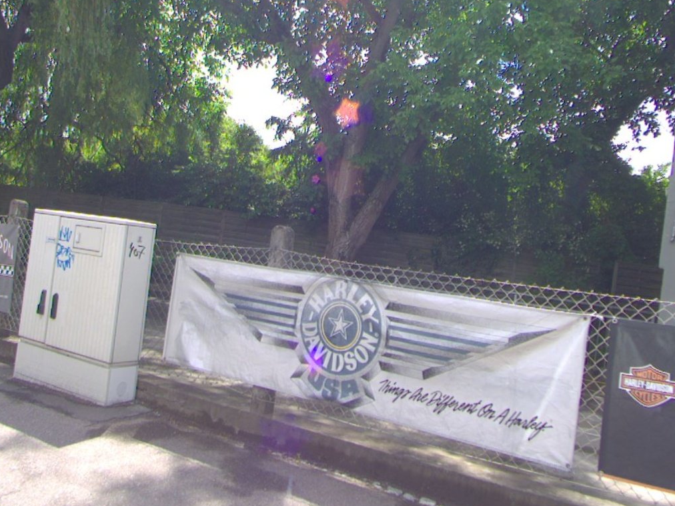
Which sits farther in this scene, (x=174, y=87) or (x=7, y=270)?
(x=174, y=87)

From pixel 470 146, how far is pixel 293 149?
221 inches

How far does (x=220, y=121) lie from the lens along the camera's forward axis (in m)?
21.1

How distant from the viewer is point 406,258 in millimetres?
15633

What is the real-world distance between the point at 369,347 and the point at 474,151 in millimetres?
11846

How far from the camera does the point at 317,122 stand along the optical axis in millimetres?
16804

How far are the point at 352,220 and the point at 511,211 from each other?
4220 mm

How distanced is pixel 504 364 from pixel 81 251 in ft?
10.6

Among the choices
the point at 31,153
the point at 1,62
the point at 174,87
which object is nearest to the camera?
the point at 1,62

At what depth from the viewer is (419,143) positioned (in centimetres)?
1471

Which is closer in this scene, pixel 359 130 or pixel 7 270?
pixel 7 270

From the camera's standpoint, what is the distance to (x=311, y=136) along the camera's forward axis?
1728 cm

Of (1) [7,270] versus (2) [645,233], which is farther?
(2) [645,233]

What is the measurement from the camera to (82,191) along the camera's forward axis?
66.4 feet

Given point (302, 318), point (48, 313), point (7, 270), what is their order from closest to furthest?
point (302, 318)
point (48, 313)
point (7, 270)

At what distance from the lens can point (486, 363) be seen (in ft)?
12.6

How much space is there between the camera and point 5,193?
1810 centimetres

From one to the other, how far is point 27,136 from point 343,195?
9936mm

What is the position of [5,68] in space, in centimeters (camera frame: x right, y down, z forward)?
(-854, -457, 1651)

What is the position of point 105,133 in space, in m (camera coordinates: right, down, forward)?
(-5.62, -2.77, 15.60)

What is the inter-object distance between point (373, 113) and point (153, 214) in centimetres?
642

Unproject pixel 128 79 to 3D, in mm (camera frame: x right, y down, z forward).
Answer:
(-4553, -3636, 14093)

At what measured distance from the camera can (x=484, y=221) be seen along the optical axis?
55.7ft
